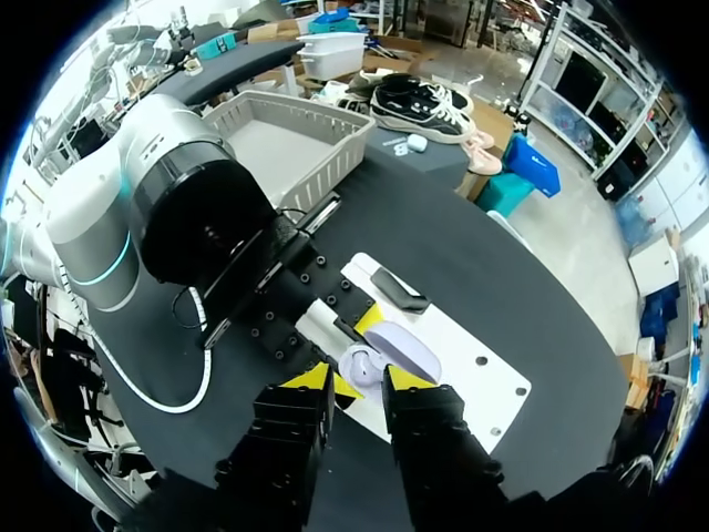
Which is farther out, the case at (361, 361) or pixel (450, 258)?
pixel (450, 258)
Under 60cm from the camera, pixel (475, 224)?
yes
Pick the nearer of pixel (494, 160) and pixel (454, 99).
pixel (454, 99)
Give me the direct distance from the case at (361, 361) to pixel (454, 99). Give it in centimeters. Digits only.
72.7
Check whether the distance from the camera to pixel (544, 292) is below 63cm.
yes
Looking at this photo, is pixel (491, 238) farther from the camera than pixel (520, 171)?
no
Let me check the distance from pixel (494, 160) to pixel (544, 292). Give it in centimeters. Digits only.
56.2
